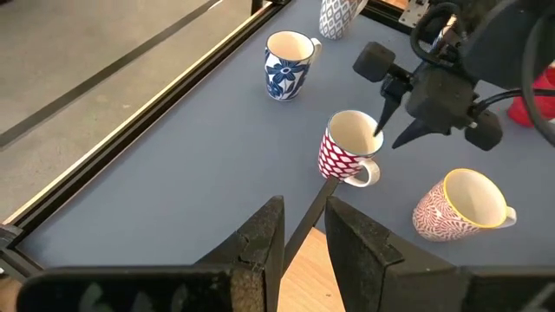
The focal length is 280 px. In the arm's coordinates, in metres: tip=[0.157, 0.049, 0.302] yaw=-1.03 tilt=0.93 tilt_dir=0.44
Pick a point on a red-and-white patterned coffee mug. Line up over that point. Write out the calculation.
Red-and-white patterned coffee mug: pixel (344, 149)
Spot straight below the gripper: (255, 301)
Offset right in the image ≈ 0.107 m
Offset up in the image ≈ 0.178 m
Image right, in the arm's axes = (cos(yaw), sin(yaw)) = (cos(-1.03), sin(-1.03)) = (0.515, -0.857)
Image up, in the arm's axes = (-sin(yaw), cos(yaw)) = (0.857, 0.515)
Move = offset right * image right + offset up * image up = 0.107 * (0.515, -0.857) + 0.178 * (0.857, 0.515) = (0.208, 0.000) m
Goal = tip + move = (0.157, 0.049) + (0.208, 0.000) = (0.365, 0.049) m
Distance to move = sqrt(0.208^2 + 0.000^2) = 0.208 m
Lined up to begin with (within 0.02 m)? 0.208 >= 0.02, so no
